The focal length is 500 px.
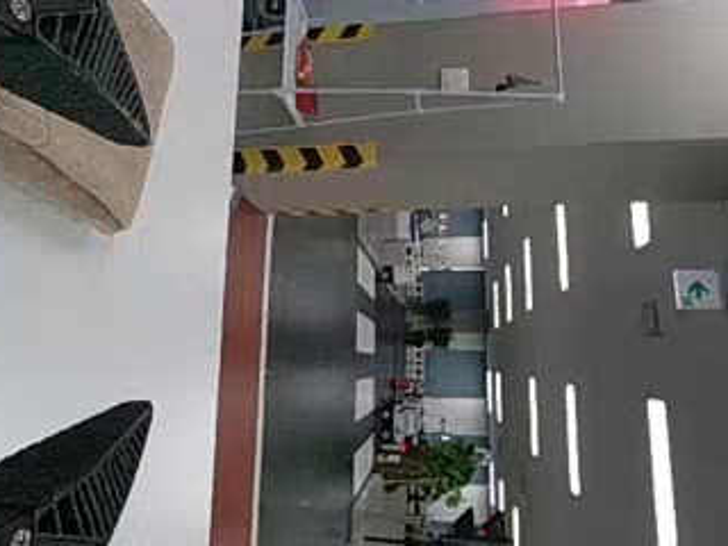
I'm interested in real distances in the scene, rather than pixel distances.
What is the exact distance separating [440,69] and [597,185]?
102.2 centimetres

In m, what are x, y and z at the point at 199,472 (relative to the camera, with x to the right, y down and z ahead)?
(-0.189, 0.228, 0.559)

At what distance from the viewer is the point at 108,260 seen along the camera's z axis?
0.404 m

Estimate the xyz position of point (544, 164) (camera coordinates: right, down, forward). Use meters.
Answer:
(0.847, -0.508, 2.340)

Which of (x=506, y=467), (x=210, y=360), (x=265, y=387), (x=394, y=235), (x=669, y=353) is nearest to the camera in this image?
(x=210, y=360)

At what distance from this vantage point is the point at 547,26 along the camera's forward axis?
7.456ft

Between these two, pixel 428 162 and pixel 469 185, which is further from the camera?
pixel 469 185

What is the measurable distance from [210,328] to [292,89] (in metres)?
1.610

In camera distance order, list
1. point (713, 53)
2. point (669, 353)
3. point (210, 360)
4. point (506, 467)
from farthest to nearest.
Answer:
1. point (506, 467)
2. point (669, 353)
3. point (713, 53)
4. point (210, 360)

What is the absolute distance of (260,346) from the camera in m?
3.062

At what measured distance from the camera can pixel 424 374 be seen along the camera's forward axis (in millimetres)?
12447

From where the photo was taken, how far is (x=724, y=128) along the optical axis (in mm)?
2060

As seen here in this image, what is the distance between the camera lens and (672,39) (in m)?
2.167

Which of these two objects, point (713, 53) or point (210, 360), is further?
point (713, 53)

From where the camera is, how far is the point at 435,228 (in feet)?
37.119

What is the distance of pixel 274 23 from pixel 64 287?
2.498m

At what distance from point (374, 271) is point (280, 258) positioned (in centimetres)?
512.0

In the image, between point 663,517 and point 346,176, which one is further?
point 663,517

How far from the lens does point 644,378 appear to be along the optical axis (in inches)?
158.55

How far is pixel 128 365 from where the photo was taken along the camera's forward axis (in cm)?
43.2

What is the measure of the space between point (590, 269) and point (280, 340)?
3609 millimetres

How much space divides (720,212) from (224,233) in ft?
10.645

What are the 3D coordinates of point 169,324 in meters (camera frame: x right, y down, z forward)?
(-0.199, 0.052, 0.499)
